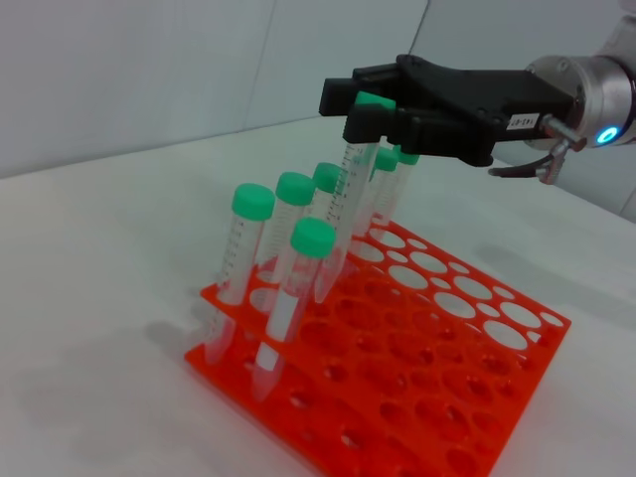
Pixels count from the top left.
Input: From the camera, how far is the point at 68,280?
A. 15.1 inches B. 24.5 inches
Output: A.
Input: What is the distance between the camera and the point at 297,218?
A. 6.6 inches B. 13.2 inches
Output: B.
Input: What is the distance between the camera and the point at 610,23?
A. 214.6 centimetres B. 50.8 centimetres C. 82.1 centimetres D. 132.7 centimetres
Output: C.
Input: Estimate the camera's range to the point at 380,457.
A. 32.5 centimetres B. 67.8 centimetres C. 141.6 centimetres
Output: A.
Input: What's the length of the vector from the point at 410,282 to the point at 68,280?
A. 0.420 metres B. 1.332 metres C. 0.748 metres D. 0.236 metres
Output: D.
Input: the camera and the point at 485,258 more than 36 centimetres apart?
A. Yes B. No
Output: A.
